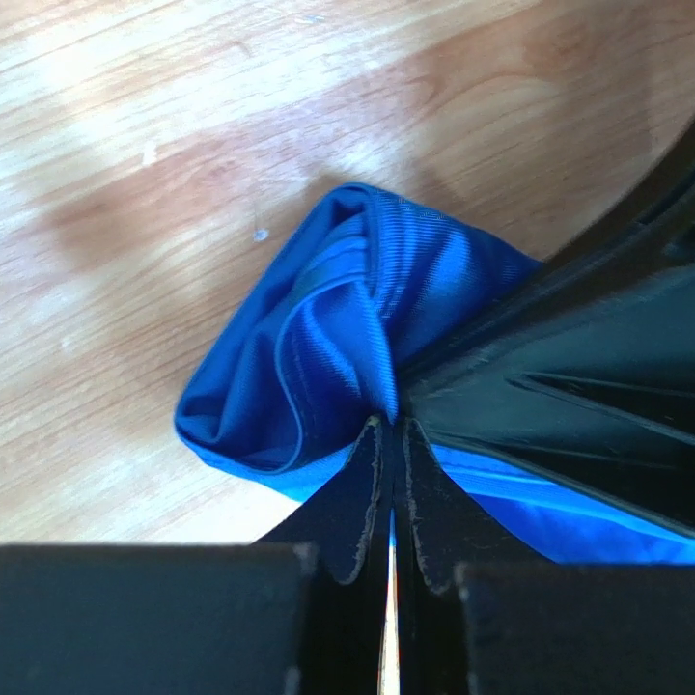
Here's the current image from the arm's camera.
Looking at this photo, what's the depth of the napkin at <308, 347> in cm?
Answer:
~12.7 centimetres.
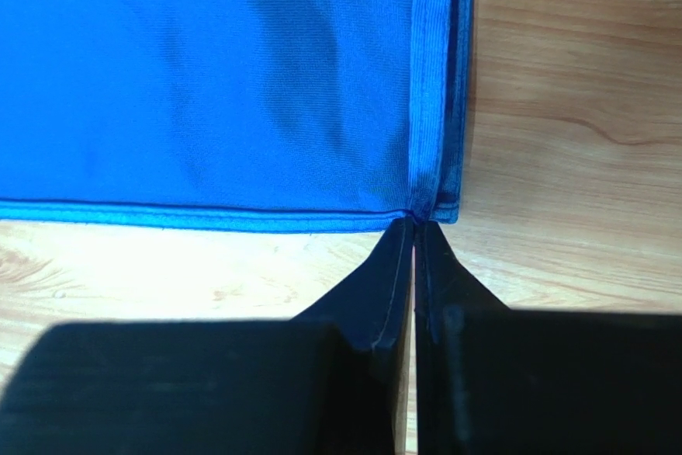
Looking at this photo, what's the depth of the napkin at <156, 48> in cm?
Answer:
~14.0 centimetres.
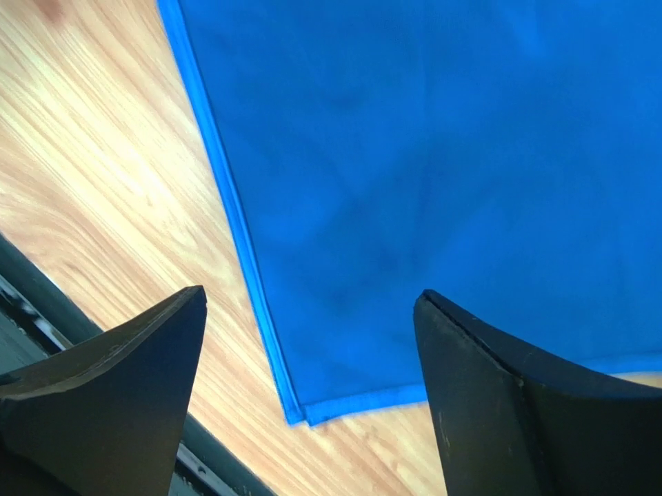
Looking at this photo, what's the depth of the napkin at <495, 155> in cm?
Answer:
~20.2 centimetres.
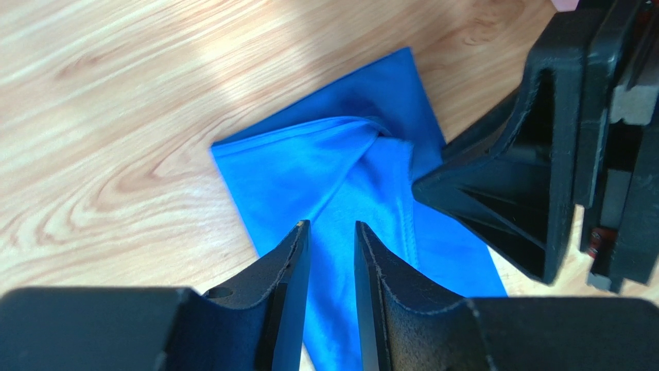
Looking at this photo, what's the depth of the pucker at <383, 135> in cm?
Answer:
~20.5 centimetres.
